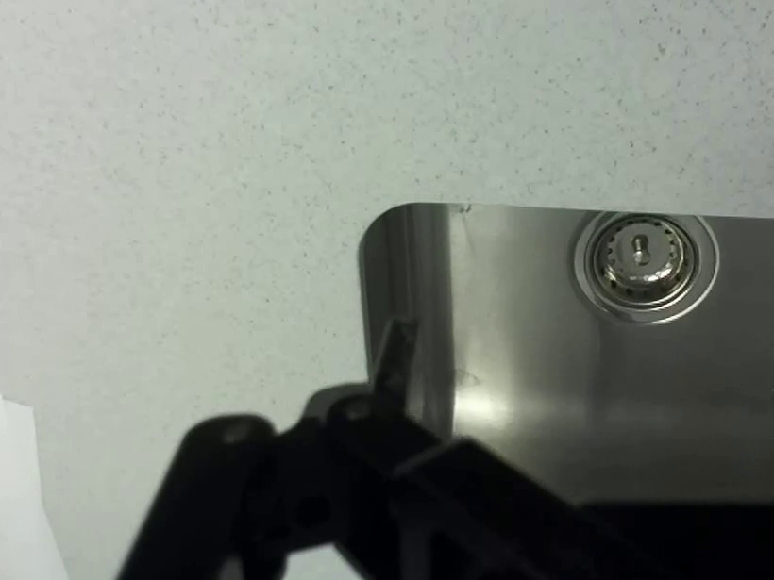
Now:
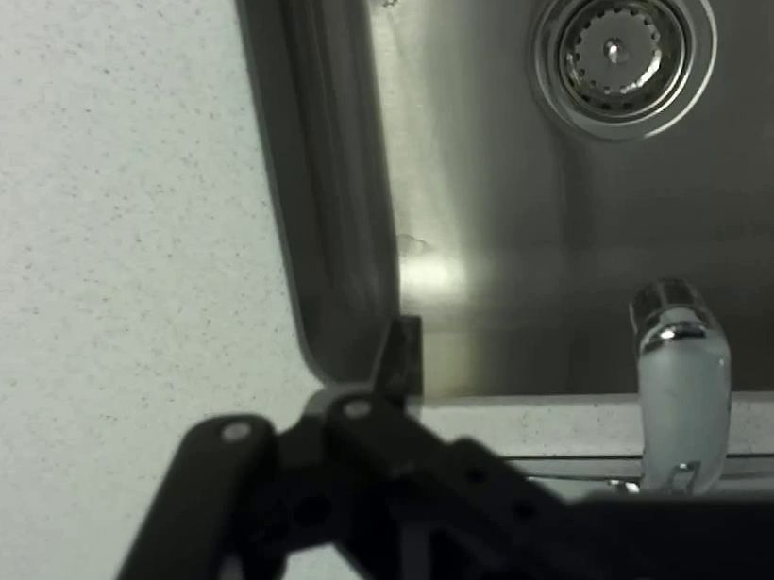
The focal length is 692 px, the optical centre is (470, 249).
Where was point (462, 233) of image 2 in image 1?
[510, 376]
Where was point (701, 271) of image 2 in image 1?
[700, 425]
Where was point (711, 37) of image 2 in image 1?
[714, 252]
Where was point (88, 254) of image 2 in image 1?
[238, 407]
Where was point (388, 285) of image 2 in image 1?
[444, 407]
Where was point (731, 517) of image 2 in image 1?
on the gripper
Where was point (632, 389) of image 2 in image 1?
hidden
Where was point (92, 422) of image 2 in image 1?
hidden
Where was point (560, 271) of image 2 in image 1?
[584, 411]
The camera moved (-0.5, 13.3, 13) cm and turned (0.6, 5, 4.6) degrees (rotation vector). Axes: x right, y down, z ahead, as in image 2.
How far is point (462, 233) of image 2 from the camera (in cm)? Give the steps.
In image 1: (510, 376)
Lens distortion: small
Without the rotation = (510, 376) rotated by (-0.6, -5, -4.6) degrees = (460, 382)
Shift in y = 382 - 233 = 149 px
Pixels from centre = 382 - 249 = 133 px
Depth = (focal length * move down - pixels from centre * move ahead) / shift = (692 * 13.3 - 133 * 13) / 149 = (9203.6 - 1729) / 149 = 7474.6 / 149 = 50.2 cm
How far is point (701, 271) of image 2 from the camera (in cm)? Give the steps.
In image 1: (700, 425)
Lens distortion: small
Without the rotation = (700, 425) rotated by (-0.6, -5, -4.6) degrees = (648, 412)
Shift in y = 412 - 271 = 141 px
Pixels from centre = 412 - 249 = 163 px
Depth = (focal length * move down - pixels from centre * move ahead) / shift = (692 * 13.3 - 163 * 13) / 141 = (9203.6 - 2119) / 141 = 7084.6 / 141 = 50.2 cm
